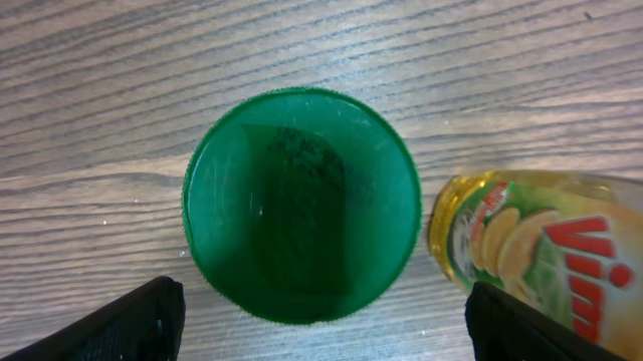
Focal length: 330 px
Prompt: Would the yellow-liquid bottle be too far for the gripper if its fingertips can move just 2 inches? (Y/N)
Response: Y

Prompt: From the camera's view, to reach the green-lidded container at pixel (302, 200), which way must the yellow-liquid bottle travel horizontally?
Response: Left

